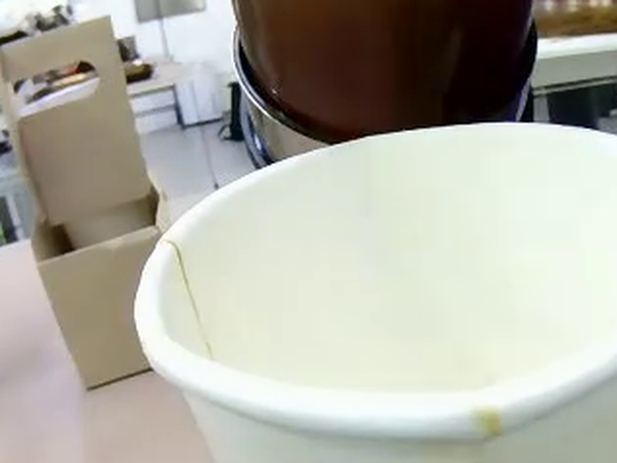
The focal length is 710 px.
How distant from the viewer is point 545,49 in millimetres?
1566

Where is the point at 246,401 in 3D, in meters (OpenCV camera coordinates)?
(-0.007, 0.017, 0.070)

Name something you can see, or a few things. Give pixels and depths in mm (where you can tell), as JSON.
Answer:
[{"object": "carrier", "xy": [84, 203], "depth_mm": 513}, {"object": "cup", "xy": [440, 364], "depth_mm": 142}, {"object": "drink", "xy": [378, 24]}]

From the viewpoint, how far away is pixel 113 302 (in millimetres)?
438

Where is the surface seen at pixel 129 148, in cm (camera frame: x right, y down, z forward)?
(-13.2, -6.0, 50.7)

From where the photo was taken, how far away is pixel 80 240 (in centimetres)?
53.3

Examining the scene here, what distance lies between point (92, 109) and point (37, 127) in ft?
0.134

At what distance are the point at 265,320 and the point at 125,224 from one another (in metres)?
0.434

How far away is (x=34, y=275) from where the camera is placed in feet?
2.226

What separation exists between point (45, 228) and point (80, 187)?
1.55 inches

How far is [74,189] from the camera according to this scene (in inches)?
19.89

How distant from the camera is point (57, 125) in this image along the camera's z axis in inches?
18.86

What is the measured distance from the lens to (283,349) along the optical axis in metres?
0.129

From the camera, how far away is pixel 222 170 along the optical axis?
412.9cm
